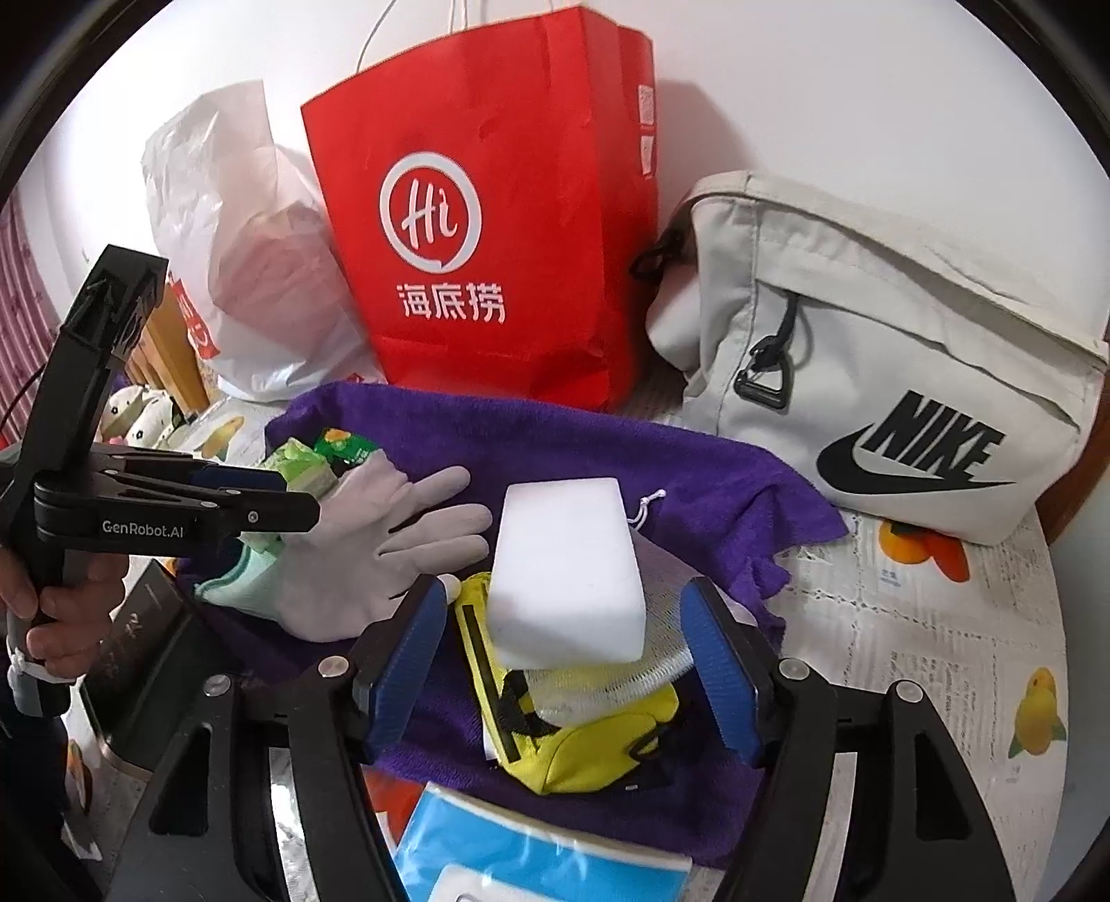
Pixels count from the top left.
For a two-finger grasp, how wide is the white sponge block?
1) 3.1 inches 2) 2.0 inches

2) 2.0 inches

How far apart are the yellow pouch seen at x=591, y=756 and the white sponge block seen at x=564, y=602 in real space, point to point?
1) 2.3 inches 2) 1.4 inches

1) 2.3 inches

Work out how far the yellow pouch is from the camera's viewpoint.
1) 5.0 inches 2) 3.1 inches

1) 5.0 inches

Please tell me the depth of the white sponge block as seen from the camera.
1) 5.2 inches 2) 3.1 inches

1) 5.2 inches

